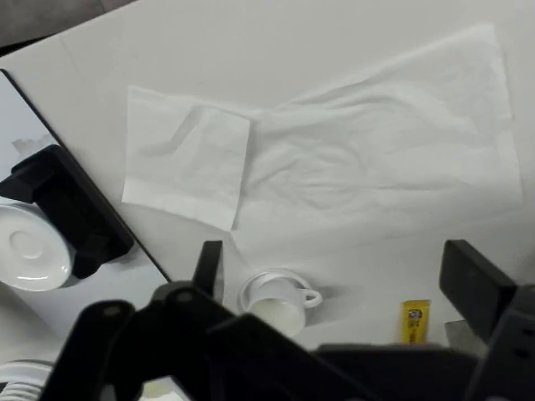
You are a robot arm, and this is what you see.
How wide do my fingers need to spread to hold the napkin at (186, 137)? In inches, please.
Roughly 4.7 inches.
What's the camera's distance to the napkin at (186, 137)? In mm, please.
Roughly 397 millimetres.
